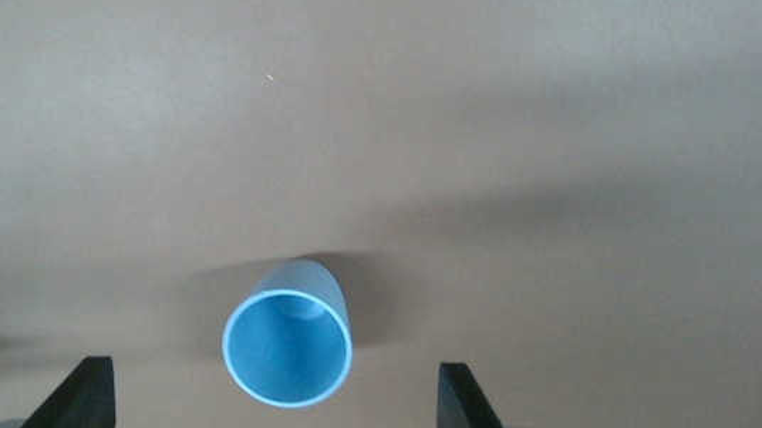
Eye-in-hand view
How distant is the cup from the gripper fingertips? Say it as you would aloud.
twenty-six centimetres

